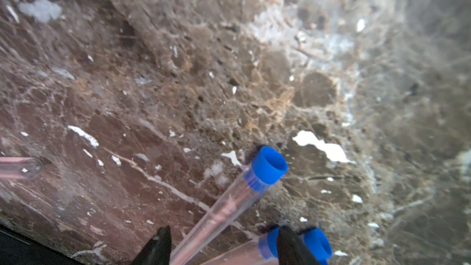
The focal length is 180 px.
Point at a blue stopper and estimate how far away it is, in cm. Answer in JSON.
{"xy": [269, 165], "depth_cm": 8.9}
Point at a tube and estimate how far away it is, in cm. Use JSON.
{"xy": [254, 257], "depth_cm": 14.0}
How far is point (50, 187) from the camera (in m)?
0.143
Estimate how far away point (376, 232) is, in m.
0.117
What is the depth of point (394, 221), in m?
0.111
